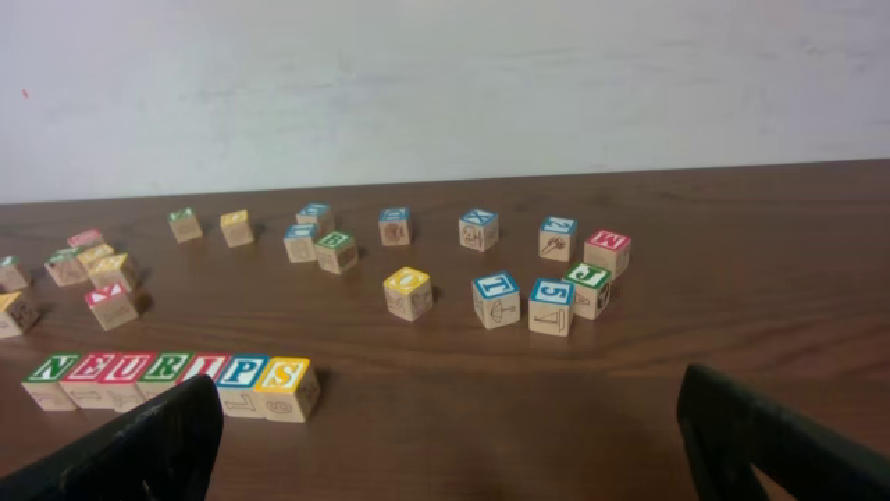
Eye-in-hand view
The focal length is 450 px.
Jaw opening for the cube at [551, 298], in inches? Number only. 1.2
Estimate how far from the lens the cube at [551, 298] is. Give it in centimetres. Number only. 33.7
